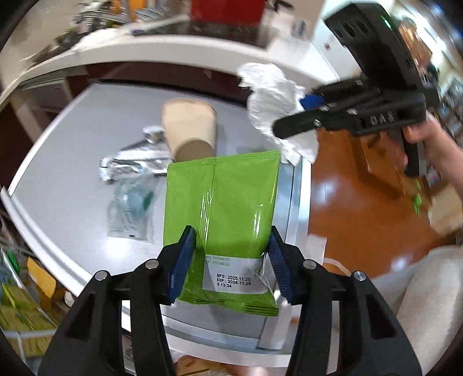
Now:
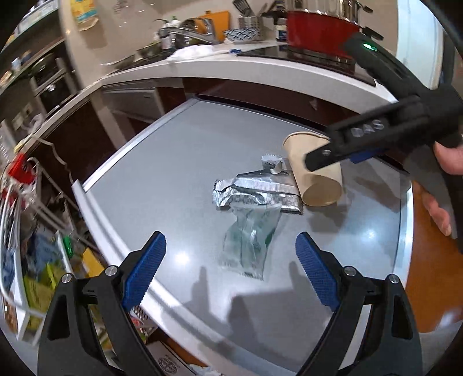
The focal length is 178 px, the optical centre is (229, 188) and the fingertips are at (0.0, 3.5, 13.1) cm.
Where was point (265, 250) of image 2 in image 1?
[142, 211]
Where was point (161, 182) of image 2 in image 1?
[62, 168]
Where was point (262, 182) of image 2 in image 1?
[140, 152]
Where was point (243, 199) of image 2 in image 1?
[124, 170]
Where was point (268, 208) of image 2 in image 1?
[142, 175]
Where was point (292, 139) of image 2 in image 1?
[167, 107]
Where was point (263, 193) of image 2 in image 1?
[141, 162]
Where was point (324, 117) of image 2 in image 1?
[223, 86]
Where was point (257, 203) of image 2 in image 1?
[136, 172]
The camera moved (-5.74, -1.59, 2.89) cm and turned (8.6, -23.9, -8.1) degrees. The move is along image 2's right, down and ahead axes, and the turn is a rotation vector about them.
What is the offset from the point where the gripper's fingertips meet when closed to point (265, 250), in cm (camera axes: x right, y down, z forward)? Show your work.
Match in image 1: (142, 211)
Lens distortion: too large to triangulate
Depth ≈ 18.3 cm
Right of the camera ≈ 3.9 cm
Down from the camera ≈ 6.7 cm
Offset = (right, down, depth) - fingertips = (3.9, 6.7, 18.3) - (0.0, 3.5, 13.1) = (3.9, 3.2, 5.2) cm
Between the fingers? no
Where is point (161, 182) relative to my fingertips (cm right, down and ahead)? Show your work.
Match in image 1: (62, 168)
Lens distortion: too large to triangulate
Depth ≈ 26.1 cm
Right of the camera ≈ -10.6 cm
Down from the camera ≈ -1.0 cm
Offset = (right, down, depth) - fingertips = (-10.6, -1.0, 26.1) - (0.0, 3.5, 13.1) = (-10.6, -4.5, 13.0) cm
Between the fingers? no
